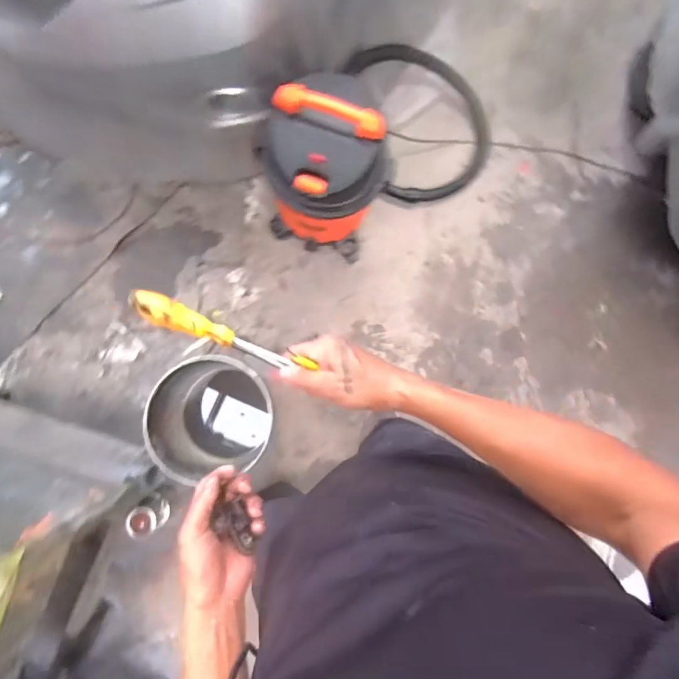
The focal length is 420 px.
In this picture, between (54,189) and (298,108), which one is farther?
(54,189)

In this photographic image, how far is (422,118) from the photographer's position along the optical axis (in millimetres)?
1372

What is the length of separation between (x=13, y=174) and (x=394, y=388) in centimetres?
156.1

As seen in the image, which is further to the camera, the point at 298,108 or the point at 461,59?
the point at 461,59

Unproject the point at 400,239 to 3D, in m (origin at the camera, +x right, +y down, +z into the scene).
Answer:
(0.195, -0.322, 1.351)

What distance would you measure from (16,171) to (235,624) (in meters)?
1.556

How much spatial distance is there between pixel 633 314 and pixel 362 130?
120.5 cm

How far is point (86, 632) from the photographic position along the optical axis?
42.98 inches

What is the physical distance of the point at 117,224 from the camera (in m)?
1.311

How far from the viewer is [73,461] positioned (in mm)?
918

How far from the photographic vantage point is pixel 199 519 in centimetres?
44.2

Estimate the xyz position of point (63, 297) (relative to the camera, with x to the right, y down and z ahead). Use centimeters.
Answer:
(-85.6, -12.9, 129.9)

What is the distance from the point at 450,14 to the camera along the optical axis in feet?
4.684

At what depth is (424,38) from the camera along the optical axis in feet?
4.709

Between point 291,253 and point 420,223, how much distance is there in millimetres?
436

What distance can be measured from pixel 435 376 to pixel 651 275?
80.0cm

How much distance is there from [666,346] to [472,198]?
2.752 feet

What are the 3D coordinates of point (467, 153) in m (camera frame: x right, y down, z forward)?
(0.431, -0.628, 1.419)

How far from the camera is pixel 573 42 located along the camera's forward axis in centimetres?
140.8

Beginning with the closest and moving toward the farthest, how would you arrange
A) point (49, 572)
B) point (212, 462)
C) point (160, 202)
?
point (49, 572)
point (212, 462)
point (160, 202)

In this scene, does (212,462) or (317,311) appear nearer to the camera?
(212,462)

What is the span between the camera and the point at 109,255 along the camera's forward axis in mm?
1290

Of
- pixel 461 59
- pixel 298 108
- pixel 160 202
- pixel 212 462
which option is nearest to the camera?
pixel 298 108
